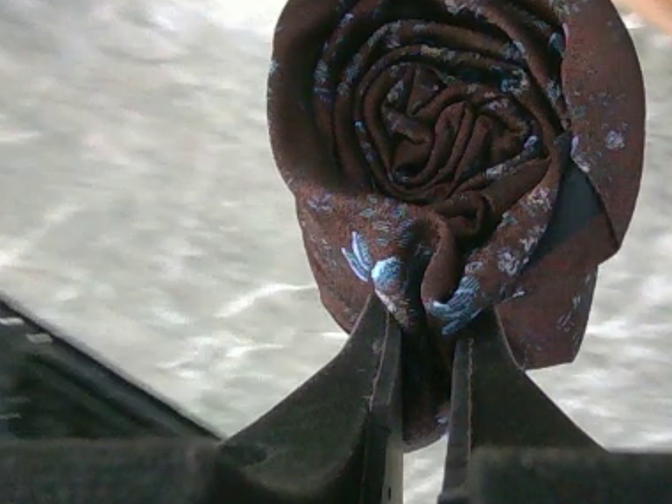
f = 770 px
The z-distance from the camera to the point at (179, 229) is 40 centimetres.
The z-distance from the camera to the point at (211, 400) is 45 centimetres.
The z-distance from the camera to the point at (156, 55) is 36 centimetres.
